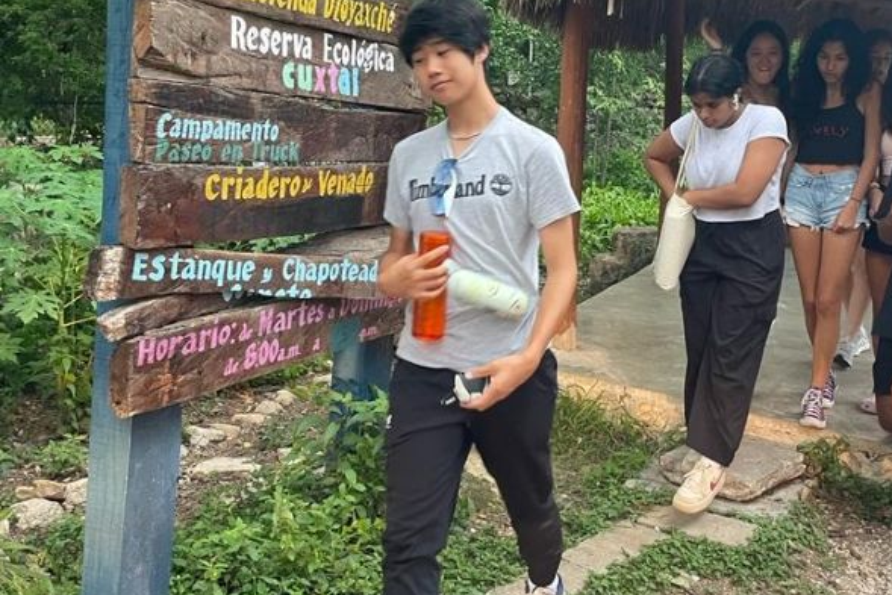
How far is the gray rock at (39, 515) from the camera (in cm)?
335.3
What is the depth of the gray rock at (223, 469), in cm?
381.8
